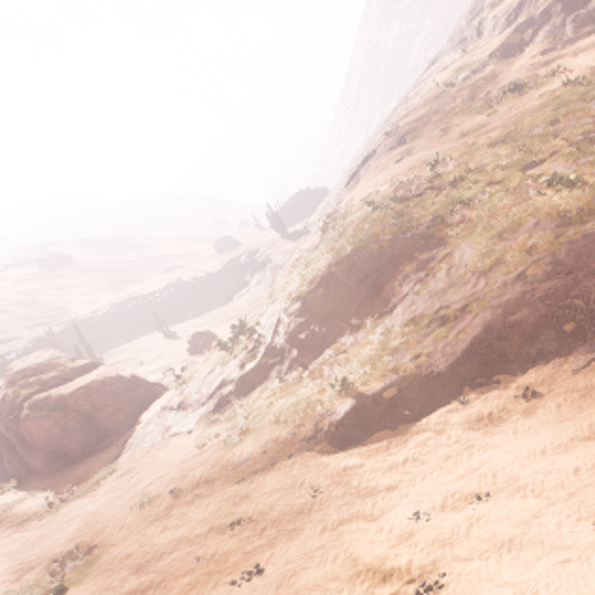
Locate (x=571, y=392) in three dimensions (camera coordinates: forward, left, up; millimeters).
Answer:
(15215, -7456, -2528)

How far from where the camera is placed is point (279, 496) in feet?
55.3

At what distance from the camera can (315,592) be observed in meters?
12.0

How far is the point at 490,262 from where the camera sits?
20405mm

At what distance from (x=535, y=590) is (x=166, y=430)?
18.1 meters

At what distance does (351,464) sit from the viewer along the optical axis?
1705 cm

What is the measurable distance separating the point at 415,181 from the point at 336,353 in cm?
961

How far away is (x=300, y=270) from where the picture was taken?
27069 mm

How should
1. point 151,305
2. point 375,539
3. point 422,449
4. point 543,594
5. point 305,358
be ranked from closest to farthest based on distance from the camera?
point 543,594 < point 375,539 < point 422,449 < point 305,358 < point 151,305

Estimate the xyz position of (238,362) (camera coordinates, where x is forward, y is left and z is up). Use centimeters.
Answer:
(2501, 222, -273)

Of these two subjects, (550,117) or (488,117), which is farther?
(488,117)

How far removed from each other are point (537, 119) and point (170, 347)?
38161 millimetres

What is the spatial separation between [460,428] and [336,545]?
16.8 ft

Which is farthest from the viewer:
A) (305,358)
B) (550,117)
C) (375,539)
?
(550,117)

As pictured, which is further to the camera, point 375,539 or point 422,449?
point 422,449

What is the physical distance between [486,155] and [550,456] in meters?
17.5

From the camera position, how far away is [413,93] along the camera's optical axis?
59235 mm

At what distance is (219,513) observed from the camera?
57.0ft

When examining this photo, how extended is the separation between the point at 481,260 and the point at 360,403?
673cm

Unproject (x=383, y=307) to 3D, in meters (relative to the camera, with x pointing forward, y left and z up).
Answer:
(22.30, -3.24, -0.43)

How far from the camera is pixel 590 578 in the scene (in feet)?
29.1

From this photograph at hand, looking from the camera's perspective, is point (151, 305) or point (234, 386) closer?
point (234, 386)

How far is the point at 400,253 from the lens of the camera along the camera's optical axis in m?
23.6
